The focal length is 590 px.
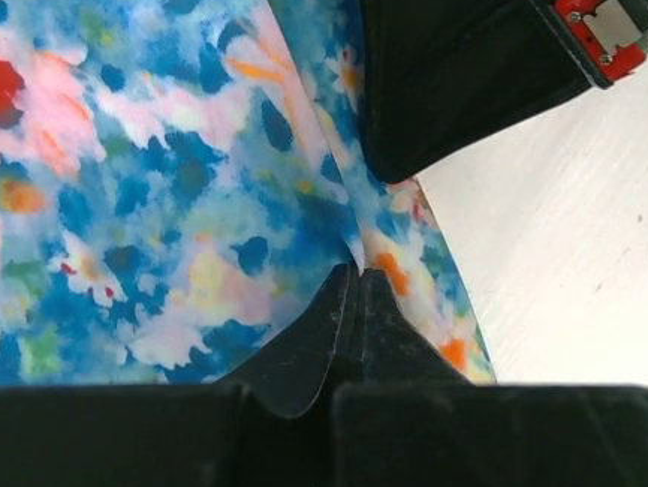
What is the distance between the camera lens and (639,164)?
0.659 ft

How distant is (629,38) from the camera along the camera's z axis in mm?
99

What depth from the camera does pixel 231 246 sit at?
0.181 metres

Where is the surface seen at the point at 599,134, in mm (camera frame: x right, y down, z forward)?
(97, -38, 195)

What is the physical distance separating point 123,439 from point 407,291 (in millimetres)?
162

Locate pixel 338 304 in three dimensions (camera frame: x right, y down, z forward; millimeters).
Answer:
(3, 12, 113)

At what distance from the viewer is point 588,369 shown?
227mm

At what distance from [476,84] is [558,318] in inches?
4.41

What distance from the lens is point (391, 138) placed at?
0.171 meters

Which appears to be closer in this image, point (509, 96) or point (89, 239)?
point (509, 96)

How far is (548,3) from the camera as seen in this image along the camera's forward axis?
0.339 feet

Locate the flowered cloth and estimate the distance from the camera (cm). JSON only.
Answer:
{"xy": [98, 132], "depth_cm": 16.7}

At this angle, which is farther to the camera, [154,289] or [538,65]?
[154,289]

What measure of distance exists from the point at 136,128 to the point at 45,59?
29mm

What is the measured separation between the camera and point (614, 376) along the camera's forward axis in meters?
0.230

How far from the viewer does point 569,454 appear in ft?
0.101

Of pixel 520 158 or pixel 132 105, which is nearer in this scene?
pixel 132 105

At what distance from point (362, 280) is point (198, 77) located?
7.9 cm
